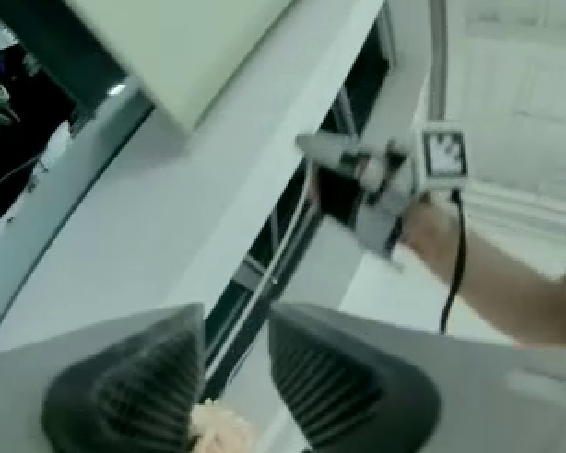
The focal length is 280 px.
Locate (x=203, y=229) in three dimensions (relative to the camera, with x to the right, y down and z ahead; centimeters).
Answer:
(-9.7, 0.5, 33.5)

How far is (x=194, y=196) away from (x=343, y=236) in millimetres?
855

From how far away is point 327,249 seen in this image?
113.1cm

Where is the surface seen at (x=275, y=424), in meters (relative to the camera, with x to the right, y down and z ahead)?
(-0.001, 0.713, 0.935)

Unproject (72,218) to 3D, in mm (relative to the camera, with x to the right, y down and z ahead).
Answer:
(-407, 0, 450)

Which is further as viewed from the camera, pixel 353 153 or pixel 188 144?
pixel 188 144

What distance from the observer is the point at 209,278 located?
0.349 m

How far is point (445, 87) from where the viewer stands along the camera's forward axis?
155.7 cm

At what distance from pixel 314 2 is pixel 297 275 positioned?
36.53 inches

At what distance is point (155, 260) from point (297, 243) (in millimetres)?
850

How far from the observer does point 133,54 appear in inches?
11.35

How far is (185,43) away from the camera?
1.142ft

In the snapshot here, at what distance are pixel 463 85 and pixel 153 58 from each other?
6.054 ft

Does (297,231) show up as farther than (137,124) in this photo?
Yes

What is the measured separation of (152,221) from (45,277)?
0.880 ft

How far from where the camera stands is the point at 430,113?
6.077 feet

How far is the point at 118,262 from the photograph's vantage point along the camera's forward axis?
0.355 meters

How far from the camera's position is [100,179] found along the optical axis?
47.6cm

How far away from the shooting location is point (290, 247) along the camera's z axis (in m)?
1.152

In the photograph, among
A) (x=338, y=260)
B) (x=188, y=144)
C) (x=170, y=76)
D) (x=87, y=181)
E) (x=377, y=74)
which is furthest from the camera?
(x=377, y=74)

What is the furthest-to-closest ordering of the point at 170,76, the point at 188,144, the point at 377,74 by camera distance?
1. the point at 377,74
2. the point at 188,144
3. the point at 170,76

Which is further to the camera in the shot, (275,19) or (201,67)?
(275,19)

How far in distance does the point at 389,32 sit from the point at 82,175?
5.073ft
